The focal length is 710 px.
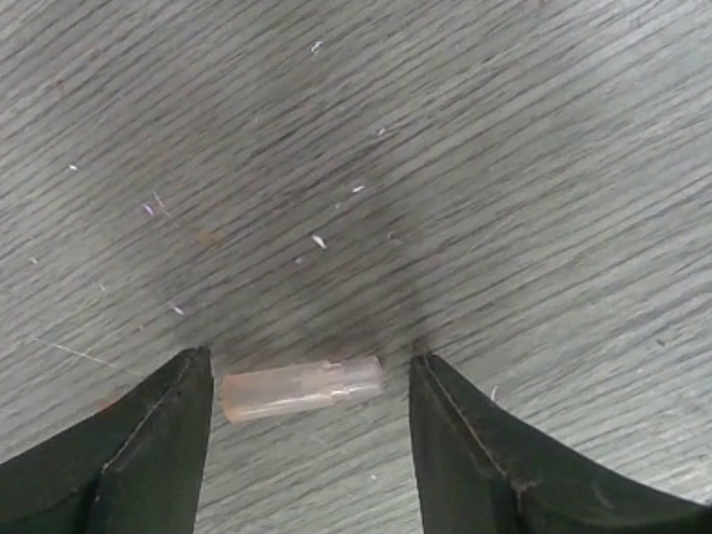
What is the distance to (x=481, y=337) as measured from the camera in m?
0.147

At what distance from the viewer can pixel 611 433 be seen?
15.4cm

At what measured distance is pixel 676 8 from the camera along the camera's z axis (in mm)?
121

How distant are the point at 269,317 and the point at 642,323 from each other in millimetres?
75

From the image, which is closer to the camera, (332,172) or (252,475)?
(332,172)

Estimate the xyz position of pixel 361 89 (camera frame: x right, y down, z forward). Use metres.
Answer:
(0.001, -0.032, 0.129)

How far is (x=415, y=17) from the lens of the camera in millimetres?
124

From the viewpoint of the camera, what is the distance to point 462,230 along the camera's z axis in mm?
139

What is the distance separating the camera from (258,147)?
0.135 m

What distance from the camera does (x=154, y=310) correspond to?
0.150 metres

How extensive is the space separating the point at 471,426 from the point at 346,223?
5.3 cm

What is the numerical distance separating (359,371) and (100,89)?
0.077 metres

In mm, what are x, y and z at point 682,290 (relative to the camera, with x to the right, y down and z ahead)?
(63, 5, 140)

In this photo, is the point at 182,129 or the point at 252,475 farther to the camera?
the point at 252,475

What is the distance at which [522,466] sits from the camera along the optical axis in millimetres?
86

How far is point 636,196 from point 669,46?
0.087 ft

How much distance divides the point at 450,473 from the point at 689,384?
71 mm

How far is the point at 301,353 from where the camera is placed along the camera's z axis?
151 millimetres

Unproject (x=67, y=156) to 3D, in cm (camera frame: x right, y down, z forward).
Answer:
(-5.7, -2.2, 13.8)

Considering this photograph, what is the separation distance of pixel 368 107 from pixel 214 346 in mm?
60

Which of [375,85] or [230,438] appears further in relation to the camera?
[230,438]
